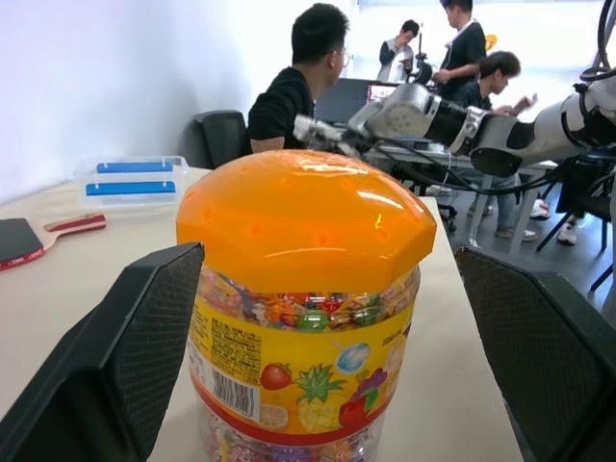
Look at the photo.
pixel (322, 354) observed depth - 15.1 cm
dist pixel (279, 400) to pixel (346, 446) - 5.1 cm
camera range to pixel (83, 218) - 58.7 cm
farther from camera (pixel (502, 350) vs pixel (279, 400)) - Pixel (279, 400)
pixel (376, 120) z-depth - 47.7 cm
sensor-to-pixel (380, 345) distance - 16.1 cm
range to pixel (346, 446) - 18.4 cm
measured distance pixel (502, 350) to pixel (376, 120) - 43.3 cm
